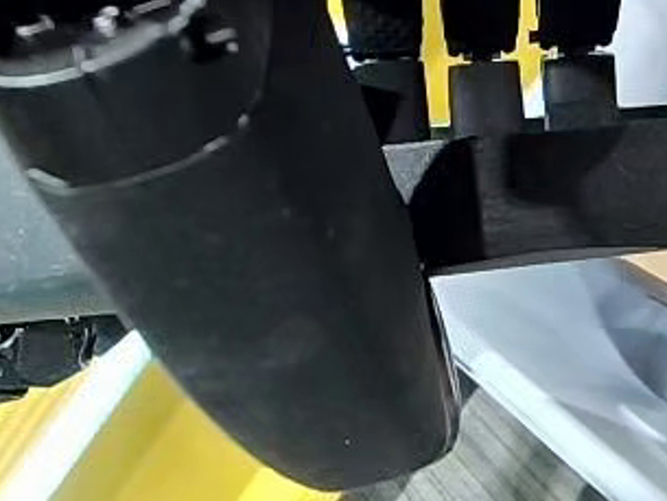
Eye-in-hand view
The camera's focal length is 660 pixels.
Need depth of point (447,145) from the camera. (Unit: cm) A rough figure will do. 9 cm
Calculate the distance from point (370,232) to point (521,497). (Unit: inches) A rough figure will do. 31 in
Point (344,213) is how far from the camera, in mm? 66 mm
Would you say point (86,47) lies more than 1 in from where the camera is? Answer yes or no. Yes
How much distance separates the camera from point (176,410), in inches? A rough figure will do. 36 in
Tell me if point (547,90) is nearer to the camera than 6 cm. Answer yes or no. No
